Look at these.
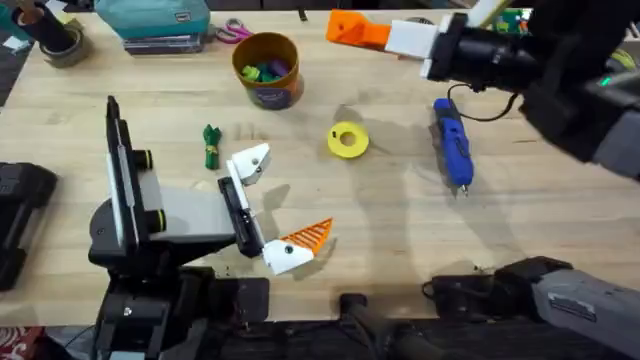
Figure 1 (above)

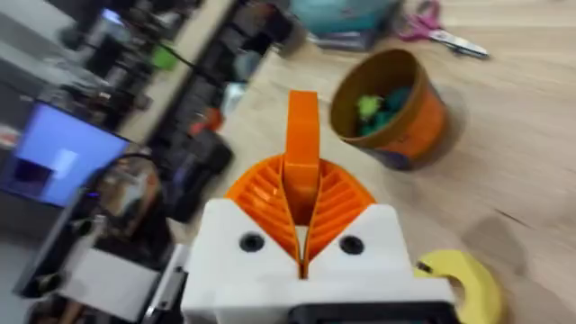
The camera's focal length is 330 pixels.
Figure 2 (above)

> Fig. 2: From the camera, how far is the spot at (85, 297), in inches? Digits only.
14.3
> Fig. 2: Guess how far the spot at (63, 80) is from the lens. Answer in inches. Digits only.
135.7
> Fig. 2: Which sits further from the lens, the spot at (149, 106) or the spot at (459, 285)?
spot at (149, 106)
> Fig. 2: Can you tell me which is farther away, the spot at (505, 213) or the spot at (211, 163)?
spot at (211, 163)
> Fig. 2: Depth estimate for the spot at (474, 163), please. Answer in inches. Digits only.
15.7
